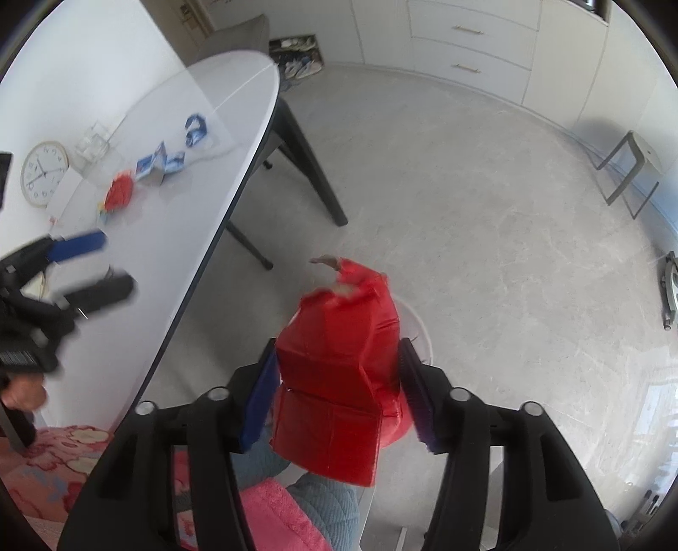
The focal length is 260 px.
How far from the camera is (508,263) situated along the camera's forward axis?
2.885 ft

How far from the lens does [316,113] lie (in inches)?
55.19

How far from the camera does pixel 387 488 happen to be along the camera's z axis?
706 mm

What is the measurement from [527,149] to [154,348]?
1678 mm

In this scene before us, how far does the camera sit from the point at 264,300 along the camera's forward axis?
3.376 ft

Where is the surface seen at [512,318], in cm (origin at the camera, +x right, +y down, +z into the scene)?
(64.7, 14.7, 81.1)

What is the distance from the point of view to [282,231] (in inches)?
44.31

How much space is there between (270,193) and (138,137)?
0.798 m

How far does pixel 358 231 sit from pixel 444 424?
1.021 metres

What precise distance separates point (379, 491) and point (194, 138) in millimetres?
1123

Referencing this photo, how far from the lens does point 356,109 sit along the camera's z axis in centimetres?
134.2

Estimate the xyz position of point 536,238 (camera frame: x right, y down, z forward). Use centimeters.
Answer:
(85.4, -17.7, 88.2)

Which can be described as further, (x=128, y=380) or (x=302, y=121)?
(x=302, y=121)

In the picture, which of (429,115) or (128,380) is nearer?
(128,380)

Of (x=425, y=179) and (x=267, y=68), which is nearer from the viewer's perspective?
(x=267, y=68)

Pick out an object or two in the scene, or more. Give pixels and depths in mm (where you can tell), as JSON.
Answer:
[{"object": "crumpled red bag", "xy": [339, 360], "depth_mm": 84}, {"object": "clock", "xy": [45, 174]}]

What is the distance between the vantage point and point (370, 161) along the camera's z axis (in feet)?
3.847

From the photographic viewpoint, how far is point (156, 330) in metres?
0.230
